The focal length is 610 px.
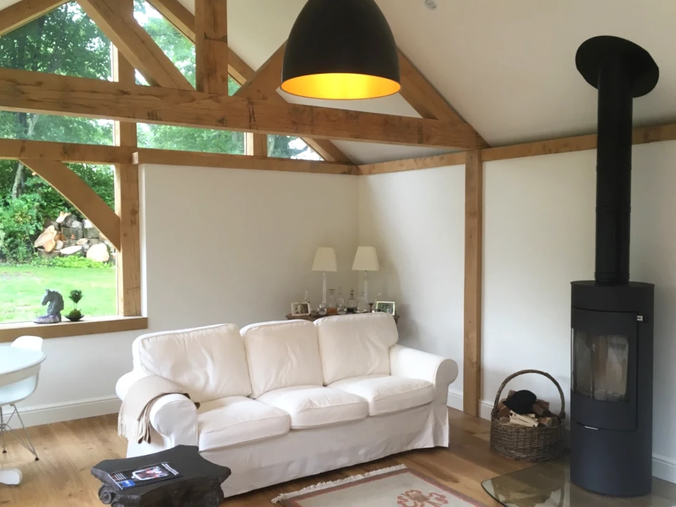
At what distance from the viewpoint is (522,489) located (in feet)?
11.7

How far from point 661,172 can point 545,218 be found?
885 millimetres

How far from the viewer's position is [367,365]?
14.6 feet

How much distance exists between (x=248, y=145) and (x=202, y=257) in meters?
1.15

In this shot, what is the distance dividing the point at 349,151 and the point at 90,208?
2493mm

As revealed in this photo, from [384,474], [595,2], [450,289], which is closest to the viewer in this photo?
[595,2]

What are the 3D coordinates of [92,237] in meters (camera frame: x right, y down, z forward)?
(-2.02, -0.13, 5.05)

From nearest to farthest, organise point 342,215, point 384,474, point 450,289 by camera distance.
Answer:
point 384,474 < point 450,289 < point 342,215

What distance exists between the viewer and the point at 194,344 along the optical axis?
3.87 meters

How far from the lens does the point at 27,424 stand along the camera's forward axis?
181 inches

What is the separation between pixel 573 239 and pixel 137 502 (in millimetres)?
3178

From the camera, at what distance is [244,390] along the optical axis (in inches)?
155

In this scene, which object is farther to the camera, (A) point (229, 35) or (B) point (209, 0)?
(A) point (229, 35)

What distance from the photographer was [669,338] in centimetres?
360

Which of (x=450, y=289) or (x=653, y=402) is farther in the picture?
(x=450, y=289)

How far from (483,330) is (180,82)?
10.5 feet

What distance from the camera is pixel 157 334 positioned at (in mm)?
3833

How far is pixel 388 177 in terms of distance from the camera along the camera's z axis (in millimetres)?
5867

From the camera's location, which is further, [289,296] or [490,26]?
[289,296]

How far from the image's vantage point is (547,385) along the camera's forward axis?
14.4ft

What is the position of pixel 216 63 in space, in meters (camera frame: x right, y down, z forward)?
(-0.73, -1.14, 3.68)

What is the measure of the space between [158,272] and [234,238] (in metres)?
0.74

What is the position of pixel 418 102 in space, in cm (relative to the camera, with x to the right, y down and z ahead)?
(61, -115, 464)
